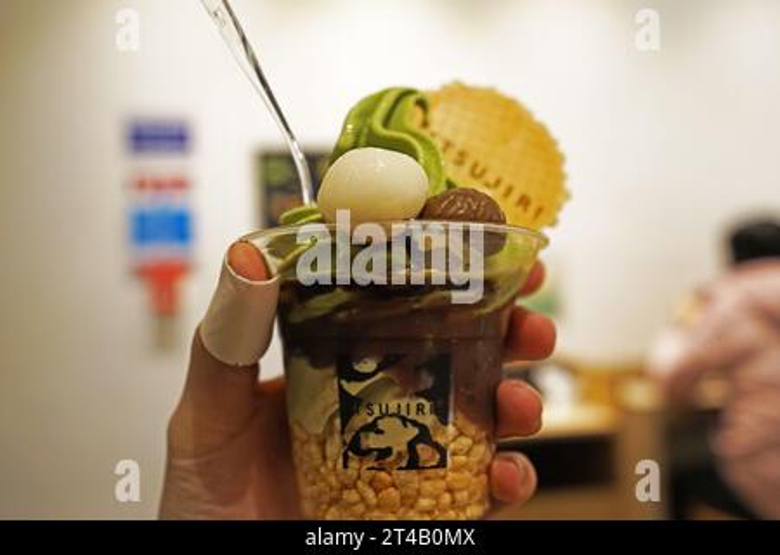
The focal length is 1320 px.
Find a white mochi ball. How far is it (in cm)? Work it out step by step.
Position in the image: (373, 186)
Edges: (319, 189), (427, 184)
Size in pixels = √((427 - 319)² + (189 - 184)²) = 108 px
Real size ≈ 3.2 cm
Depth = focal length · real size / size in pixels = 1320 · 3.2 / 108 = 39.1 cm
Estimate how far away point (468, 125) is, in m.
0.440
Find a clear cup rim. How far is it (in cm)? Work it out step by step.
Position in the image: (333, 228)
Edges: (243, 238), (545, 235)
Size in pixels = √((545 - 243)² + (238 - 235)²) = 302 px
Real size ≈ 9.5 cm
Depth = focal length · real size / size in pixels = 1320 · 9.5 / 302 = 41.5 cm
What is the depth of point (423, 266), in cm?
39.7
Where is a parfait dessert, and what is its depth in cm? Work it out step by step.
Position in the image: (409, 300)
Edges: (361, 515), (455, 85)
Size in pixels = √((455 - 361)² + (515 - 85)²) = 440 px
Real size ≈ 13.7 cm
Depth = focal length · real size / size in pixels = 1320 · 13.7 / 440 = 41.1 cm
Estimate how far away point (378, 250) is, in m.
0.394
